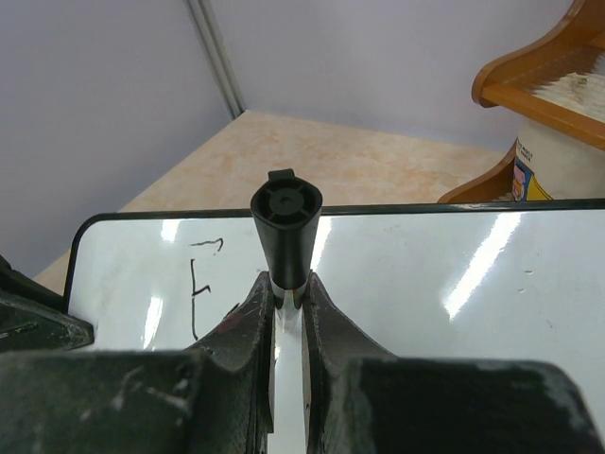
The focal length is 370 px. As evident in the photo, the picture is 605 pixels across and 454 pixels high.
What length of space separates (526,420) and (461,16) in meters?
0.53

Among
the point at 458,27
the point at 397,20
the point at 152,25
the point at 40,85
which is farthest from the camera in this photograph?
the point at 152,25

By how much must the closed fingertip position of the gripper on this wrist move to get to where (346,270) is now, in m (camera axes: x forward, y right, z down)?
(0.074, 0.030, 0.004)

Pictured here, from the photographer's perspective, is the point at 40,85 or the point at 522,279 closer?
the point at 522,279

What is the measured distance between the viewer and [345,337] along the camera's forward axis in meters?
0.09

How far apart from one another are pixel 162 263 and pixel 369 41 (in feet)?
1.49

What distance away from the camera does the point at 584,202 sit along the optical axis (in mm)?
189

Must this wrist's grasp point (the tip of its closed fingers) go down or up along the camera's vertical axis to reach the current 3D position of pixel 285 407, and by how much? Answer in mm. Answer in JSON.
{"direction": "down", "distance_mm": 82}

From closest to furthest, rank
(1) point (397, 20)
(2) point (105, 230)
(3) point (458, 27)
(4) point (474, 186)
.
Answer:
(2) point (105, 230) → (4) point (474, 186) → (3) point (458, 27) → (1) point (397, 20)

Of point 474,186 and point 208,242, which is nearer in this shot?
point 208,242

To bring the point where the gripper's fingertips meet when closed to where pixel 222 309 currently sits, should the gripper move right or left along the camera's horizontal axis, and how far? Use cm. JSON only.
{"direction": "left", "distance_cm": 4.8}

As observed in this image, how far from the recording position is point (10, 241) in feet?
1.86

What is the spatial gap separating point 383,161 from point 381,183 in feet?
0.17

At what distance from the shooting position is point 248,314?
0.329ft

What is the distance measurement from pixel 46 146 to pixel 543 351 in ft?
2.20

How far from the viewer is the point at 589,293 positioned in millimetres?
180

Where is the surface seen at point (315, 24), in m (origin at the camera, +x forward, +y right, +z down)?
(0.572, 0.020, -0.321)

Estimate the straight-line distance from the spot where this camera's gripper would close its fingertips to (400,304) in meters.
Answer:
0.09

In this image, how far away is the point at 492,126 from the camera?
0.51 metres

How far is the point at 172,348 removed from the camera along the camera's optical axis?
242mm

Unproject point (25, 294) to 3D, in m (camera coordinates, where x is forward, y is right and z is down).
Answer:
(0.266, -0.202, 0.047)

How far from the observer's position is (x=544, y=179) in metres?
0.33

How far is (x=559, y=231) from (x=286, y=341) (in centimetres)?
16.1

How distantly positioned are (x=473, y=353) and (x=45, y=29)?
2.180 ft

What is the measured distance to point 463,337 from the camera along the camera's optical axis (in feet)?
0.64

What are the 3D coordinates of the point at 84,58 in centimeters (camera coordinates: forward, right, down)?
(57.2, -34.0, -26.8)

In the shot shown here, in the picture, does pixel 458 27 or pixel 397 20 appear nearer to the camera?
pixel 458 27
